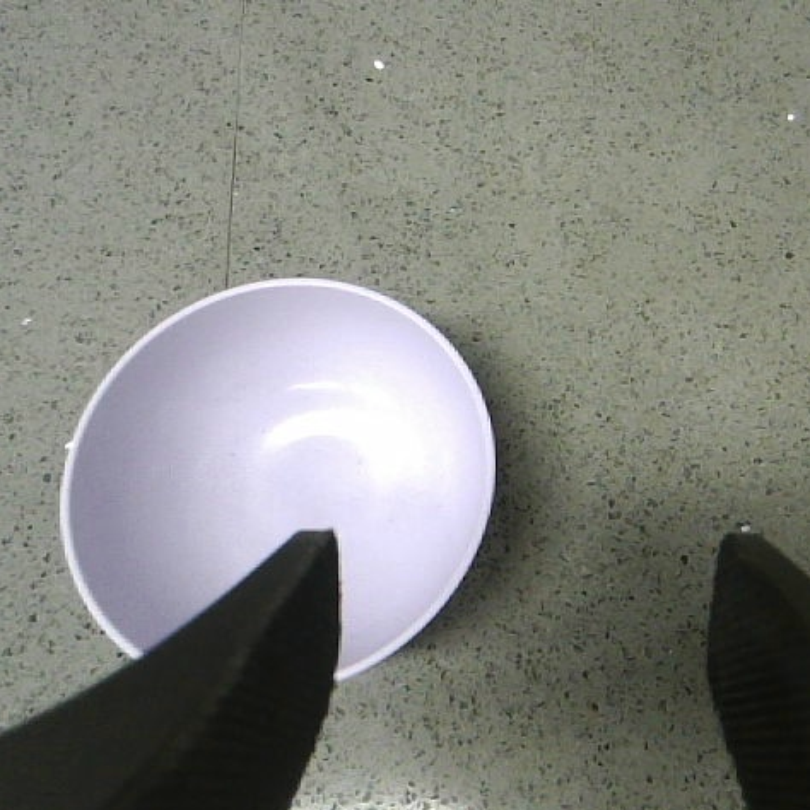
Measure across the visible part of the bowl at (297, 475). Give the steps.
Real size ~ 13.5 cm
Opposite edges: (69, 449), (490, 497)
Size in the image = sqrt((490 - 69)**2 + (497 - 449)**2) = 424 px
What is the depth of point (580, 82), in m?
0.395
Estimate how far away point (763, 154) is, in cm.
38.0
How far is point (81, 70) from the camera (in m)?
0.395
